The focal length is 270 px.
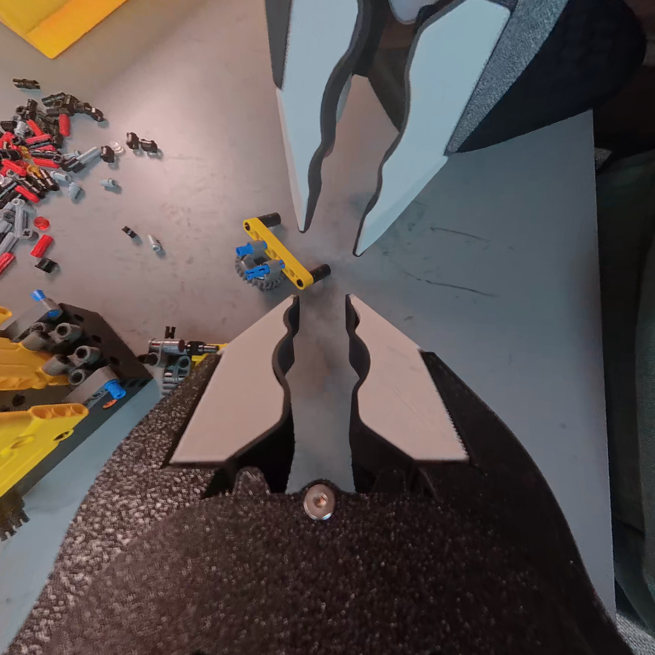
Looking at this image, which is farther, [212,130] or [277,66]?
[212,130]

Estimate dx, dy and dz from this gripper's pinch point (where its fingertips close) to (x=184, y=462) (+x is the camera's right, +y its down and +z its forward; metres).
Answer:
(-0.032, 0.045, -0.090)

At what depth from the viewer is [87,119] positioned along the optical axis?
199mm

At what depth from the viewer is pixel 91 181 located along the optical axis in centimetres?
18.9

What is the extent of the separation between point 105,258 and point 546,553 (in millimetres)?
240

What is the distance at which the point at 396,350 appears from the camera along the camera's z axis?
0.320 feet

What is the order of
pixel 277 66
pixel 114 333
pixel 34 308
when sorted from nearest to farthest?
pixel 277 66, pixel 34 308, pixel 114 333

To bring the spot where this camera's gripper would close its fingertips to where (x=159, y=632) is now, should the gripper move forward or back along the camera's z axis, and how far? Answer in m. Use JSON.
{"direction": "back", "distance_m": 0.115}

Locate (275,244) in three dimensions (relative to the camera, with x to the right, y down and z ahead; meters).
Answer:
(-0.031, -0.049, 0.161)

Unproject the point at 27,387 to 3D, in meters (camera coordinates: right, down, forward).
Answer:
(-0.130, 0.026, 0.119)

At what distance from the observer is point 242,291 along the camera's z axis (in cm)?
17.3

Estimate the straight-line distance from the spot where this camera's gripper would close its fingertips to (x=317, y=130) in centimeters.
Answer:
7.9

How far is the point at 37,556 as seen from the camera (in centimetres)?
14.4

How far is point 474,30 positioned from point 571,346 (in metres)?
0.163

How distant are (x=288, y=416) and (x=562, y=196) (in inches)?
8.99

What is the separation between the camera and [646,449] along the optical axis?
12.5 cm

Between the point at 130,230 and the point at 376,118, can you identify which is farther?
the point at 376,118

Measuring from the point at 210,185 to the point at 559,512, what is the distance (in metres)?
0.227

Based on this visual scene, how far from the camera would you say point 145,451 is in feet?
0.211

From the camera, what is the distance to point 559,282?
0.171m

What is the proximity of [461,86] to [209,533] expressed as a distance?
14.9 cm

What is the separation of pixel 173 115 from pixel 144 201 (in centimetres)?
7.1

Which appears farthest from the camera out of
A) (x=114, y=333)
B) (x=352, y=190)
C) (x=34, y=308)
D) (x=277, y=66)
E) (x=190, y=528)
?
(x=352, y=190)

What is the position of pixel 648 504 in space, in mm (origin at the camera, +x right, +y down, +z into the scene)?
(143, 79, 123)

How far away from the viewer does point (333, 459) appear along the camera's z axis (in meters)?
0.153

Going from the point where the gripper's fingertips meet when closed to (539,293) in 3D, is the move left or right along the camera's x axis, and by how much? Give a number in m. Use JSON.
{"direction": "right", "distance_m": 0.131}

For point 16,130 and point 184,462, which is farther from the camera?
point 16,130
